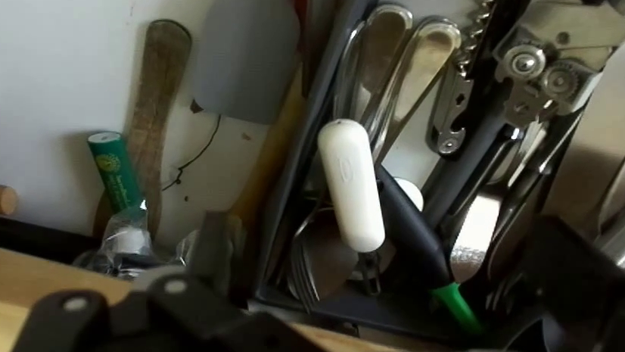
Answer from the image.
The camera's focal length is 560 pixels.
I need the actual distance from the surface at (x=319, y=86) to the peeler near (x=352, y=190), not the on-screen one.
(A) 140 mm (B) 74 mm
B
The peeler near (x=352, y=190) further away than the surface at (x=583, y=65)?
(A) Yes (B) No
A
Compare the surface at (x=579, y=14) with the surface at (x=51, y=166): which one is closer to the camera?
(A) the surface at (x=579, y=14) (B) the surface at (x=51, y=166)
A
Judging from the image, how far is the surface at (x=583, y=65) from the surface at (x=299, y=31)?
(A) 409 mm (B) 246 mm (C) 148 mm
C
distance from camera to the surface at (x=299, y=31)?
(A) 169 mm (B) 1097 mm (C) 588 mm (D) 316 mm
D
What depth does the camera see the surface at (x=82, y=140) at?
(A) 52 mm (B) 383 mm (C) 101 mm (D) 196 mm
B
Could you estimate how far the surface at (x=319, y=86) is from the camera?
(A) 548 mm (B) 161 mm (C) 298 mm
C
